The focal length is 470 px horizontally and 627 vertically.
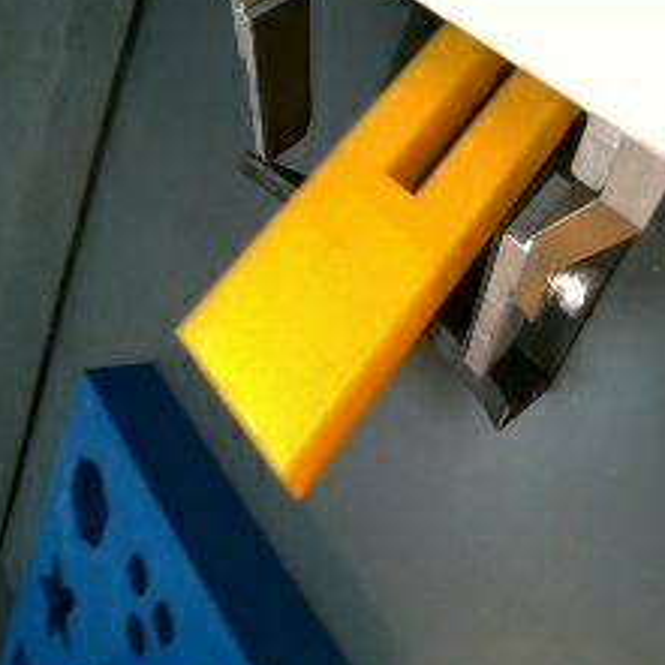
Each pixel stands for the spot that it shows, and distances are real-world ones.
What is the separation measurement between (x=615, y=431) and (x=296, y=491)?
0.128 m

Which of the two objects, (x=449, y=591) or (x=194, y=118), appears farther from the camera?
(x=194, y=118)

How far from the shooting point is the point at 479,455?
0.208 meters

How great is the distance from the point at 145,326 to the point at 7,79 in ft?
0.534

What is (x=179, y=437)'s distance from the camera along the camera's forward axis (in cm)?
29.9

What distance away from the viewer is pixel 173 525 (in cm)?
25.2

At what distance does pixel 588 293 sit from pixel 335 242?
0.092 m

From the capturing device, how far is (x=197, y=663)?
240 millimetres

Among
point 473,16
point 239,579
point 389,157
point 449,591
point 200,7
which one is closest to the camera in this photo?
point 473,16

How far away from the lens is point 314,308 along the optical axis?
14.2cm

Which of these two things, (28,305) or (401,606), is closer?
(401,606)

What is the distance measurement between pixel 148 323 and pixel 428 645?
240mm

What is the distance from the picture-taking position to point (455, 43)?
17.2 centimetres

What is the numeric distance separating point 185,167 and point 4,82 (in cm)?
14.4

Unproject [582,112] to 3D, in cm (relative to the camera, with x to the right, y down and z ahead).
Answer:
(9.6, -6.4, 17.7)

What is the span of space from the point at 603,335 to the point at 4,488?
0.506 meters

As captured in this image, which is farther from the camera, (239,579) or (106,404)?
(106,404)

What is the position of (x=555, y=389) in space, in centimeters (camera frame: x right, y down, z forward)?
(9.1, 1.8, 19.0)

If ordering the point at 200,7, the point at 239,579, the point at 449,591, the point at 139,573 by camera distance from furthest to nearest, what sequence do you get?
the point at 200,7 > the point at 139,573 > the point at 239,579 > the point at 449,591

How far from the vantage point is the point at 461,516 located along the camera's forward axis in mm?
213

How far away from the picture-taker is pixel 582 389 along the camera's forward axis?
0.606 feet

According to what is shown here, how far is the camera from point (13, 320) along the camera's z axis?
1.294 feet

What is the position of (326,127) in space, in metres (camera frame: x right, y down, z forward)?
(-0.003, -0.082, 0.250)
